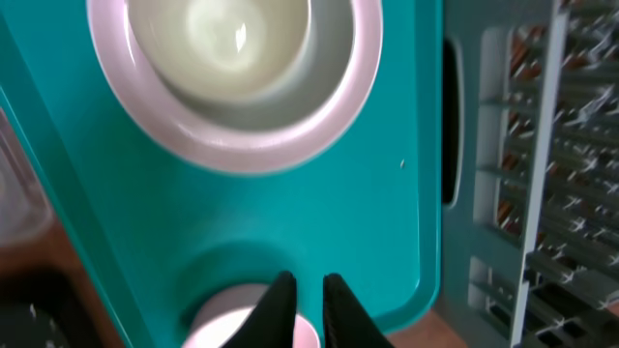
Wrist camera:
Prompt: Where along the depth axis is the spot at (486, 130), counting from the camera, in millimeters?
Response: 237 mm

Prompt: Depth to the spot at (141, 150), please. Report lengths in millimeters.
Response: 228 mm

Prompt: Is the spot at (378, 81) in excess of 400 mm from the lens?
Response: nope

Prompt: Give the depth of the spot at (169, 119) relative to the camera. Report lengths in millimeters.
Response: 212 mm

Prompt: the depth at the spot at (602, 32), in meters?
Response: 0.276 m

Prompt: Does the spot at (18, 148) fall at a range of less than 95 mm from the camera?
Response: nope

